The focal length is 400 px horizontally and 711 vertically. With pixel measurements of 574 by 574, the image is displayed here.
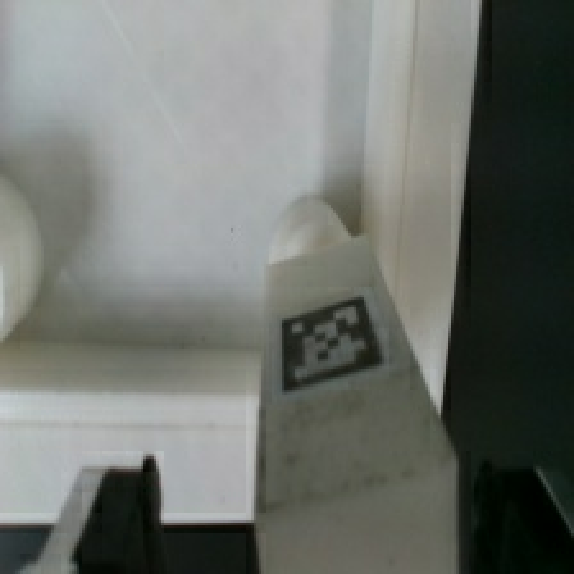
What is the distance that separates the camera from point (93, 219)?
15.0cm

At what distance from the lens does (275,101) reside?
151 millimetres

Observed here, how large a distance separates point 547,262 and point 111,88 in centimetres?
17.9

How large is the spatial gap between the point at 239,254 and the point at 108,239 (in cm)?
4.8

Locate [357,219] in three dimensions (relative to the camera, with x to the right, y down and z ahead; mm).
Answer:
(26, -14, 161)

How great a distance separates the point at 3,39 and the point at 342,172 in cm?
12.2

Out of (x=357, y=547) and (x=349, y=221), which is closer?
(x=357, y=547)

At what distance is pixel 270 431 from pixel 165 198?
95 mm

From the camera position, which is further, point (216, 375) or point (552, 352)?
point (552, 352)

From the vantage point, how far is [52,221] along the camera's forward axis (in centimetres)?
14.9

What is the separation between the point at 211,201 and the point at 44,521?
3.27 inches

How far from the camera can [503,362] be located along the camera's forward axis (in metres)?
0.178

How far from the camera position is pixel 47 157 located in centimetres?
14.5

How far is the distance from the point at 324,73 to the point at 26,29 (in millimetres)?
104

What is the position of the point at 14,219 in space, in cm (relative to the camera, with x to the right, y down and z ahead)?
(-9.4, -1.2, 13.7)

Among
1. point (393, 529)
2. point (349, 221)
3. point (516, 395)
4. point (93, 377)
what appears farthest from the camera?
point (516, 395)

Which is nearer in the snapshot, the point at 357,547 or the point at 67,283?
the point at 357,547

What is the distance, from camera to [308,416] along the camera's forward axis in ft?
0.246

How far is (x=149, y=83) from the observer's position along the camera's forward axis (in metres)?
0.146

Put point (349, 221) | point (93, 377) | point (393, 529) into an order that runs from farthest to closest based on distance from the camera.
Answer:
point (349, 221) → point (93, 377) → point (393, 529)

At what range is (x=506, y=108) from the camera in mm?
161

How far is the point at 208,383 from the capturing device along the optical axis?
0.469 ft

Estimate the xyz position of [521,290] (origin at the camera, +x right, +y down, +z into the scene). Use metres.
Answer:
(0.099, 0.002, 0.174)
